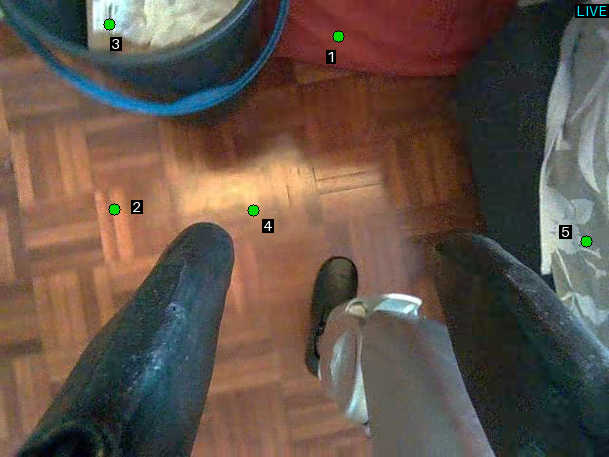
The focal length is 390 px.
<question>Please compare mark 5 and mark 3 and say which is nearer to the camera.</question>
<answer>mark 5</answer>
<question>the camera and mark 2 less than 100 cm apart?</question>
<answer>yes</answer>
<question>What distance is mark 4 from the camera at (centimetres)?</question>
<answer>64 cm</answer>
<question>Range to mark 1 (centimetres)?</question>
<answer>55 cm</answer>
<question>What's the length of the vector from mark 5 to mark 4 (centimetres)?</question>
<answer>46 cm</answer>
